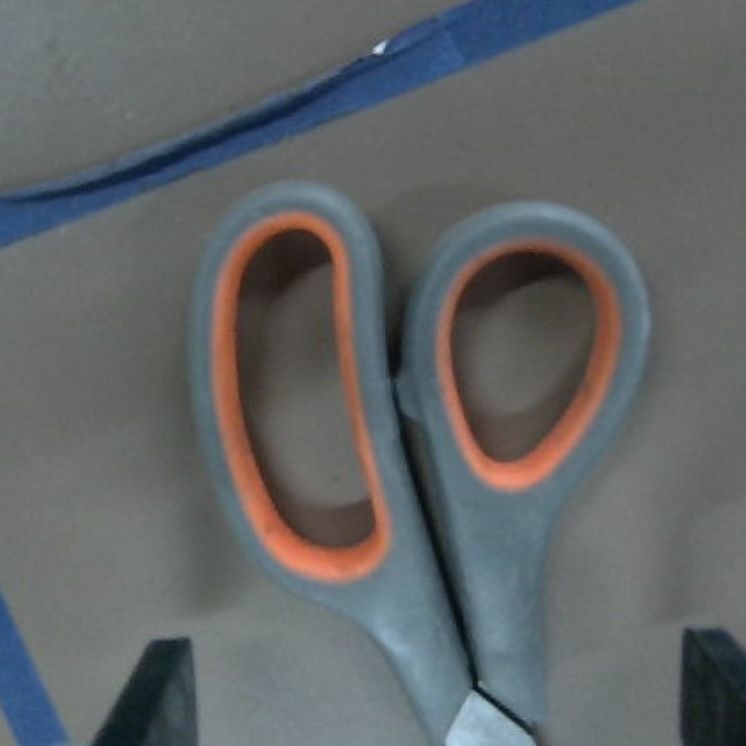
> which way to nudge the arm for the handle at 380,579, left or right
left
> How much up-down offset separates the handle at 380,579 from the TCP's approach line in the tool frame in centimetres? Use signs: + is up.
2.1
